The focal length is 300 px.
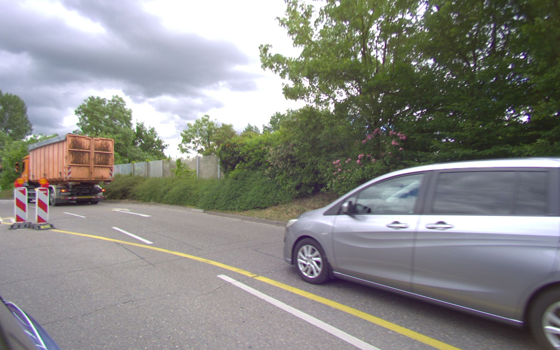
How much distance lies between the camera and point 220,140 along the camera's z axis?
52.3ft

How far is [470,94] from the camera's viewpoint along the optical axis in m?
8.09

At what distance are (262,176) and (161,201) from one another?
6.83m

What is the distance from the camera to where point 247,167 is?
1260 cm

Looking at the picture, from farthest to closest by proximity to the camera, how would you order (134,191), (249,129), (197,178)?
1. (249,129)
2. (134,191)
3. (197,178)

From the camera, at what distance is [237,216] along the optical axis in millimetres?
11284

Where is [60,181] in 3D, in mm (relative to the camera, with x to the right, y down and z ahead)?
(-11973, 338, 16330)

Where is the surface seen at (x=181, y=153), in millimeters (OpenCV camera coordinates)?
(-5813, -1244, 17886)

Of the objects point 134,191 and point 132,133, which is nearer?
point 134,191

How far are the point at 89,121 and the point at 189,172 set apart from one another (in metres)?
33.0

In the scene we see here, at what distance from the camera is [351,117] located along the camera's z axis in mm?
10515

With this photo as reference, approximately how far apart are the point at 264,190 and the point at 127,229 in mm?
4893

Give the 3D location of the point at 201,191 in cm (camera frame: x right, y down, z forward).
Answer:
(-358, 71, 1380)

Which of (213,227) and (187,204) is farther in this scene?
(187,204)

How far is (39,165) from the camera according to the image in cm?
1849

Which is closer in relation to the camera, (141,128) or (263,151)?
(263,151)

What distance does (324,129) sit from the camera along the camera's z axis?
1089 cm

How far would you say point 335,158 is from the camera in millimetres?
9850

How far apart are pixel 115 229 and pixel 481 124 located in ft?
34.3

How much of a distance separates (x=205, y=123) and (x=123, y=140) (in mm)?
31588

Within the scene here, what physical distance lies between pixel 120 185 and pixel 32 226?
31.3ft

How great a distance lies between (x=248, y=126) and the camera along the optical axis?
4026 centimetres

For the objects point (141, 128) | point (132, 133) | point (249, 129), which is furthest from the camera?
point (141, 128)
